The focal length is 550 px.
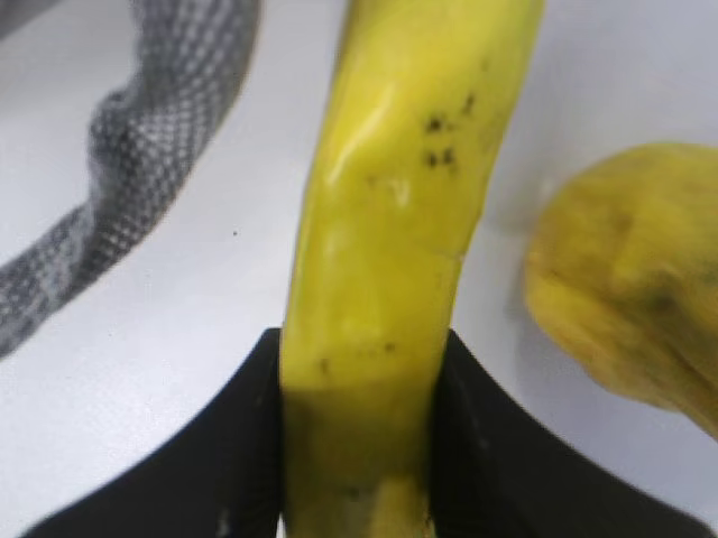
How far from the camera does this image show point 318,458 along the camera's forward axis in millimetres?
98

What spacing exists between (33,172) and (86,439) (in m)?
0.100

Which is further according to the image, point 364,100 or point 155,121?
point 155,121

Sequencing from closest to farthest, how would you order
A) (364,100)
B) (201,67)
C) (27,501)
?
1. (364,100)
2. (201,67)
3. (27,501)

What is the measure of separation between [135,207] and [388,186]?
0.122 meters

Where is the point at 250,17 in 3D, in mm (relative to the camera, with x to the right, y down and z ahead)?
(-34, -71, 169)

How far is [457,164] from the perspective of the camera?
91mm

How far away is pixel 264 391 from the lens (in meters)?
0.089

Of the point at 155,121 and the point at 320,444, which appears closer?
the point at 320,444

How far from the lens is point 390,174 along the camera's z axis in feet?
0.292

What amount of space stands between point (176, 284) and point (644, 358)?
0.471 feet

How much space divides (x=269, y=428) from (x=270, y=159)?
0.368 ft

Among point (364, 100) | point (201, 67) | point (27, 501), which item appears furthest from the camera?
point (27, 501)

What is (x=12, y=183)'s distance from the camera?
0.592 ft

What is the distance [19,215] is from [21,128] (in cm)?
2.8

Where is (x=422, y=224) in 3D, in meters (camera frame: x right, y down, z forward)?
(0.010, -0.004, 0.092)

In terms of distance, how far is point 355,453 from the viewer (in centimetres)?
9.8

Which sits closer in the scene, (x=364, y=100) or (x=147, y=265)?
(x=364, y=100)

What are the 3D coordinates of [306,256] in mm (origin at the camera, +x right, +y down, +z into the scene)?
(-9, 1, 94)

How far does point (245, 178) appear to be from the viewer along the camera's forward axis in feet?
0.597

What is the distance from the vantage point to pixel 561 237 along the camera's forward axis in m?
0.150

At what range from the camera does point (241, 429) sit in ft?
0.259

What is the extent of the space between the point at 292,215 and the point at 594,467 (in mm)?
132
